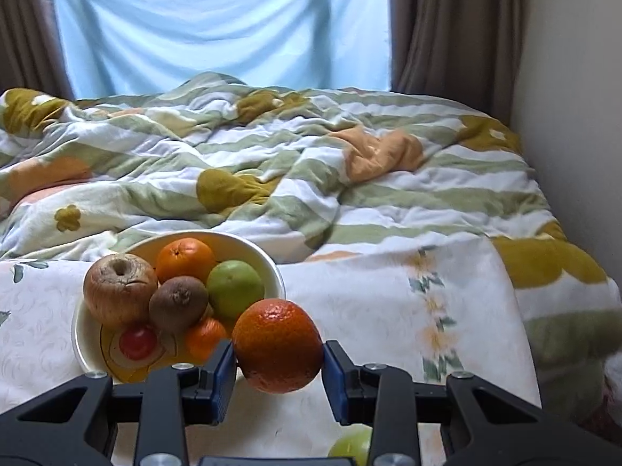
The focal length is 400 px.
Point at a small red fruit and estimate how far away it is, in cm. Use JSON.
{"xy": [138, 343], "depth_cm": 31.8}
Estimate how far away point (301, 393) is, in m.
0.300
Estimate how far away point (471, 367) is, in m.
0.298
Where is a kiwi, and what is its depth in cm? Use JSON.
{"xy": [178, 303], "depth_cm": 30.3}
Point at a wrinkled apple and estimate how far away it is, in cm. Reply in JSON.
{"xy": [120, 290], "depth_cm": 31.2}
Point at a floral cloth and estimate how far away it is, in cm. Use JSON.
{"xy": [404, 300], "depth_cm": 35.8}
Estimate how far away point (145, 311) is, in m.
0.323
